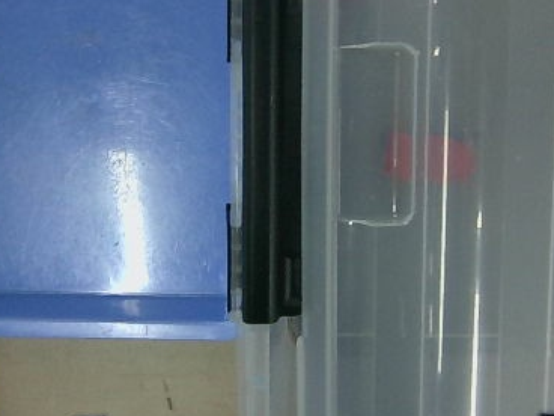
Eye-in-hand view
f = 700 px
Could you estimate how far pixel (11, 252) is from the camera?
50.6 centimeters
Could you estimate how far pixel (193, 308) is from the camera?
50.8 centimeters
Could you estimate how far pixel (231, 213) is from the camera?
34.2 centimeters
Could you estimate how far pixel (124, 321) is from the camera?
49.8 centimeters
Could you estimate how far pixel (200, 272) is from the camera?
51.0 centimeters
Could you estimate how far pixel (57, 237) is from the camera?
50.4 centimeters
